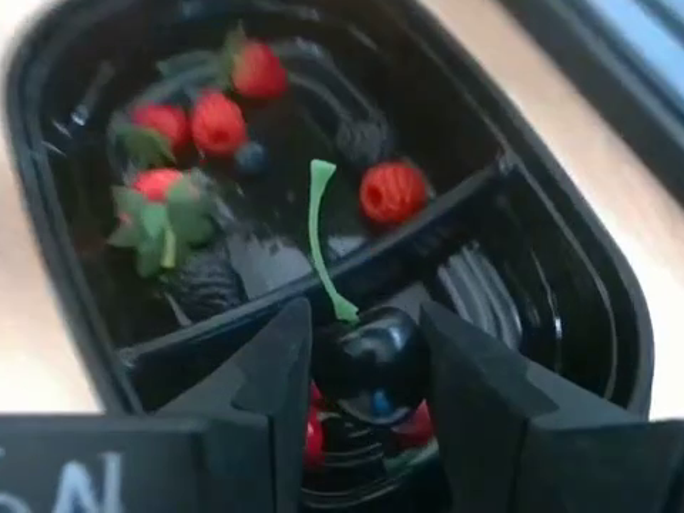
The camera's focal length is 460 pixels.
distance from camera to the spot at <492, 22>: 23.9 centimeters
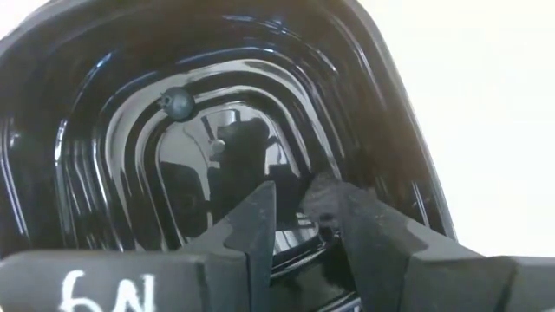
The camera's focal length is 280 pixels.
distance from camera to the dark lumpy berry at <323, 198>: 14.4 centimeters
